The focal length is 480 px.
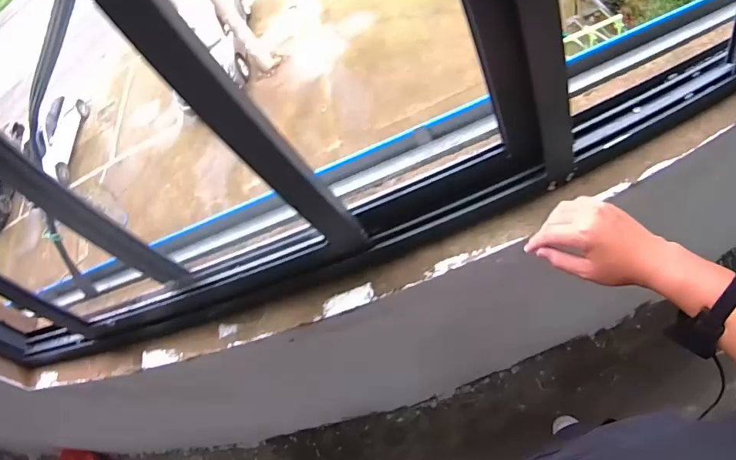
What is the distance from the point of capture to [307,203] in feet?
1.939

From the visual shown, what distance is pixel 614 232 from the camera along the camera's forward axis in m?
0.437

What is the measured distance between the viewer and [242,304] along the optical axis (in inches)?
30.97

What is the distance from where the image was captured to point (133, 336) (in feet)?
2.730

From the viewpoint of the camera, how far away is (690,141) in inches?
23.07

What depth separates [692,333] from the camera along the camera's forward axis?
0.416 meters

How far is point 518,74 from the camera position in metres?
0.473

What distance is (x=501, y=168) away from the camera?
0.677 metres

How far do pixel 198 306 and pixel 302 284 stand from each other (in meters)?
0.195

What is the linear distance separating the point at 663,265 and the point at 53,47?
1.089m

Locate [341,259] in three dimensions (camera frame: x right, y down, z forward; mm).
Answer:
(-41, 47, 748)

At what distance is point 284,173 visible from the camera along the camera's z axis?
20.88 inches

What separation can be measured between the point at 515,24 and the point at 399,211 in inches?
14.13

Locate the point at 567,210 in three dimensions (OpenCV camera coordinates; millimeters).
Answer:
(219, -15, 494)

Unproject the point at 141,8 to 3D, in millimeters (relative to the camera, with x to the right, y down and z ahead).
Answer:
(-186, -165, 319)
